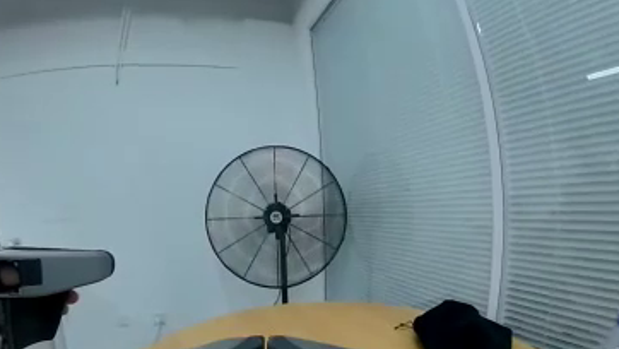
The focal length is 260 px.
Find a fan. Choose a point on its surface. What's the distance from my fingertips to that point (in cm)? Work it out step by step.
Where the fingertips would meet: at (259, 328), depth ≈ 10.7 cm
Fan: at (277, 211), depth ≈ 134.7 cm
Forward = object depth − fingertip depth = 134.7 − 10.7 = 124.0 cm
Right of the fingertips ≈ 1.8 cm
Down from the fingertips ≈ -3.2 cm
Distance = √(forward² + right² + down²) = √(124.0² + 1.8² + (-3.2)²) = 124.1 cm
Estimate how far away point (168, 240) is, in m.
1.507
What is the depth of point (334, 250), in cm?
129.4
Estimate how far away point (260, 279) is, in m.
1.357
